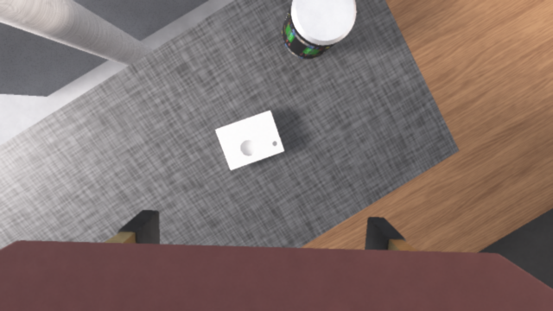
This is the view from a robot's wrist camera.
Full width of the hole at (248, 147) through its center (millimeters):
24
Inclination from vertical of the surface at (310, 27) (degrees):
90
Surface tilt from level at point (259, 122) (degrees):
0
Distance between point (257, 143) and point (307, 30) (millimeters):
168
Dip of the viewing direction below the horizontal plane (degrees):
80
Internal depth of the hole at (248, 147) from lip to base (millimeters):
9
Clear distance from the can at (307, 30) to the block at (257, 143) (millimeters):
88
